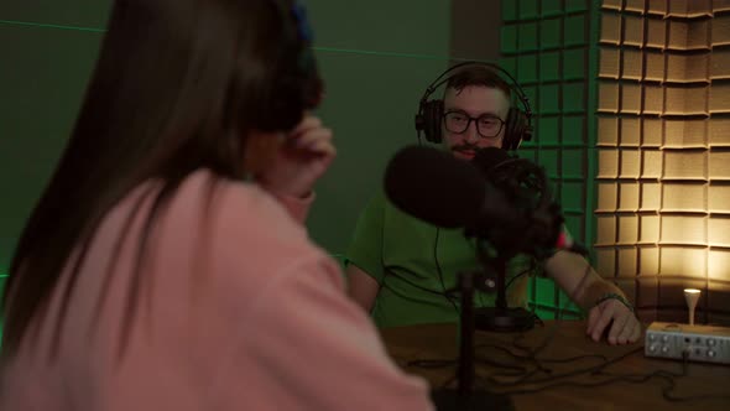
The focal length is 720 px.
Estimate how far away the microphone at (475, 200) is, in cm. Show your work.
Edge pixels: (385, 168), (566, 238)
True size parallel to the image plane ≈ 23.9 cm
Apparent size = √((566 - 385)² + (238 - 168)²) = 194 px
Depth = focal length × true size / apparent size = 720 × 23.9 / 194 = 88.7 cm
